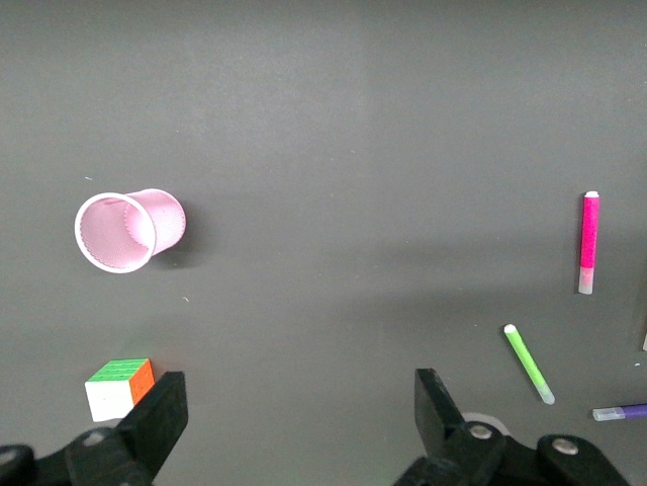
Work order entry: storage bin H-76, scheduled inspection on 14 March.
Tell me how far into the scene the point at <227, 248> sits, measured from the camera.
52.5 cm
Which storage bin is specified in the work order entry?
The specified storage bin is H-76.
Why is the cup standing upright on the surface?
It is not upright; it lies on its side.
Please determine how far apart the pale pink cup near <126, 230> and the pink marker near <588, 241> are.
59.2 cm
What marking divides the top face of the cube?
The top face is divided by a grid of lines into smaller sections.
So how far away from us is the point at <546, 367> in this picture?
54.0 cm
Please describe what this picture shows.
The picture shows a grey surface holding a pink cup lying on its side, a puzzle cube and several markers, with two black gripper fingers at the lower edge.
